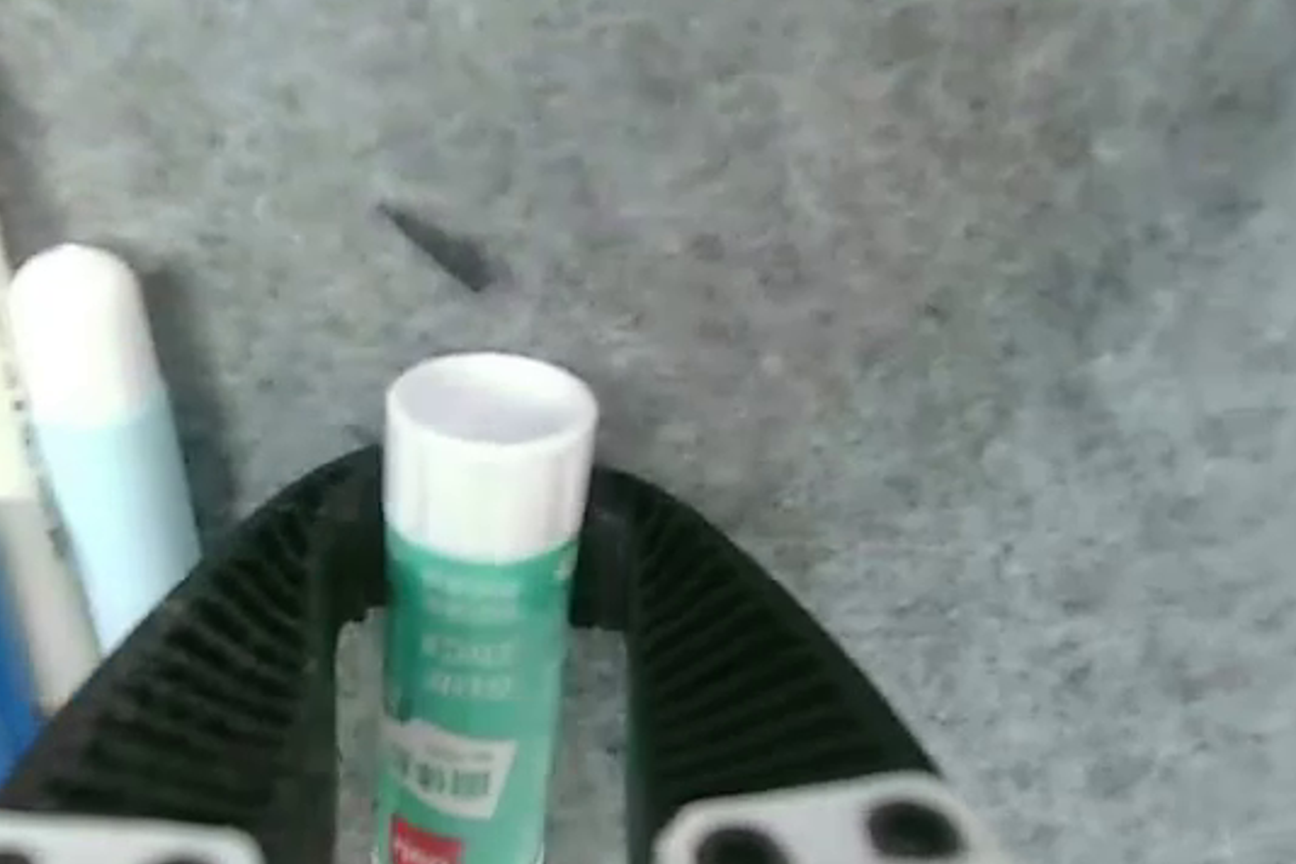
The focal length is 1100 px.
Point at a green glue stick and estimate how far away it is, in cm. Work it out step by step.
Position in the image: (481, 637)
Opposite edges: (385, 638), (565, 648)
Size in pixels = sqrt((565 - 385)**2 + (648 - 638)**2) = 180 px
Actual size ~ 1.8 cm
Distance = focal length * actual size / size in pixels = 1100 * 1.8 / 180 = 11.0 cm
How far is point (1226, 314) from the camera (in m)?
0.11
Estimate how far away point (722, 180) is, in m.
0.10
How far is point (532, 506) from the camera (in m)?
0.10
